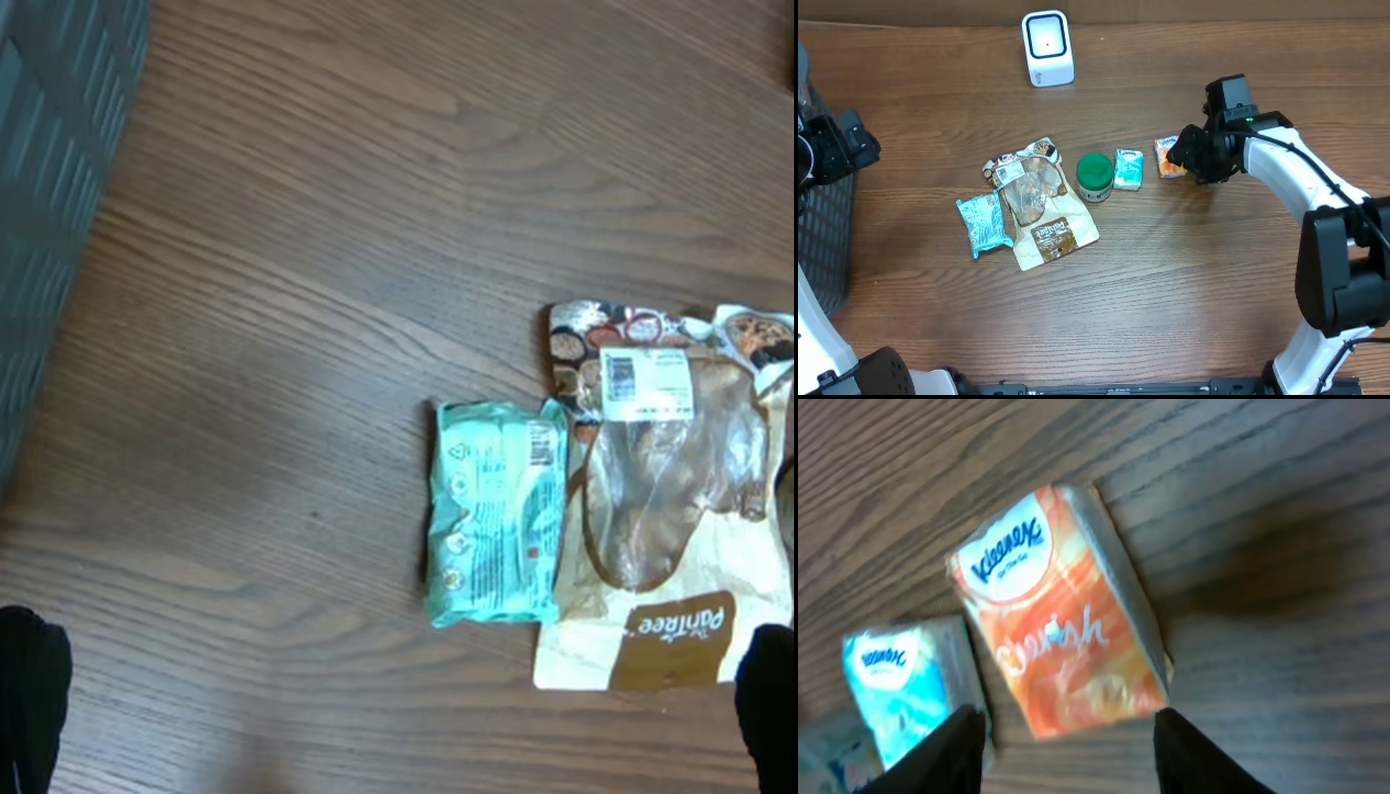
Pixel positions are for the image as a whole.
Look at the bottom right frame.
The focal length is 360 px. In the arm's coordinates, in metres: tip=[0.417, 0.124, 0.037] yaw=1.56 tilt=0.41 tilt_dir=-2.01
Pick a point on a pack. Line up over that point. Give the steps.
Pack: pixel (1063, 617)
Going straight down, the gripper lands at: (1099, 691)
Gap right in the image ~ -0.011 m
Gap up in the image ~ 0.024 m
Image right, in the arm's axes = (cos(yaw), sin(yaw)) = (cos(1.56), sin(1.56)) = (0.011, 1.000)
Image up, in the arm's axes = (-sin(yaw), cos(yaw)) = (-1.000, 0.011)
Move = gap right * image right + gap up * image up = -0.011 * (0.011, 1.000) + 0.024 * (-1.000, 0.011) = (-0.024, -0.011) m
Goal = tip + move = (0.417, 0.124) + (-0.024, -0.011) = (0.393, 0.113) m
Length of the move = sqrt((-0.024)**2 + (-0.011)**2) = 0.026 m
Lined up to begin with (within 0.02 m)? 0.026 >= 0.02, so no
